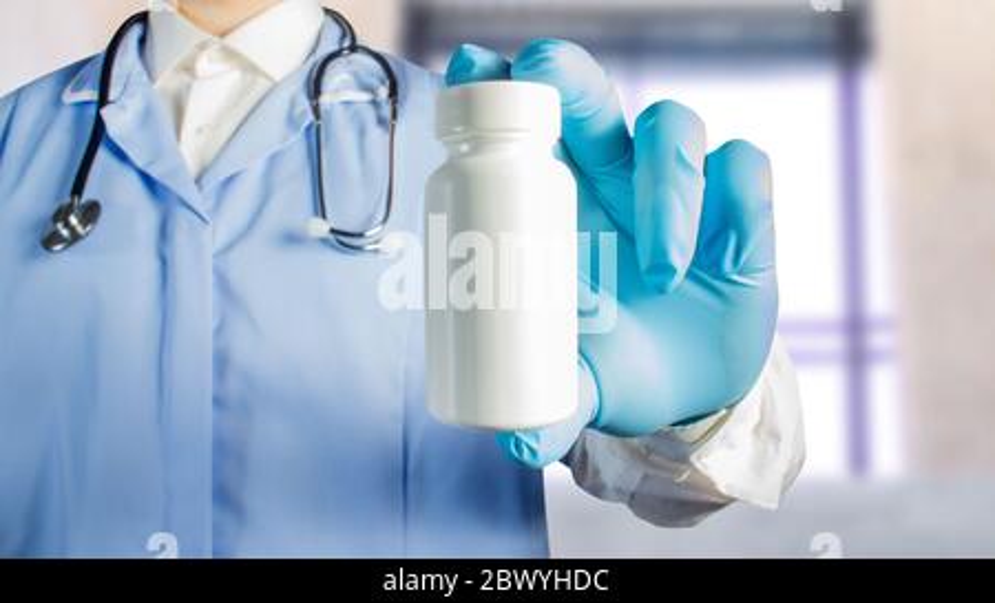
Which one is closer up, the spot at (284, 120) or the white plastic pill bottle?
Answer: the white plastic pill bottle
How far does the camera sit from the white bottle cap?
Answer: approximately 442 millimeters
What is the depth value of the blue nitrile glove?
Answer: approximately 478 millimeters
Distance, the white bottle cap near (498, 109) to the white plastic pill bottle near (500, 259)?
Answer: approximately 46 millimeters
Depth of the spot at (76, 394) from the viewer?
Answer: approximately 519 millimeters
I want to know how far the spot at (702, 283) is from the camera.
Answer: approximately 512 millimeters
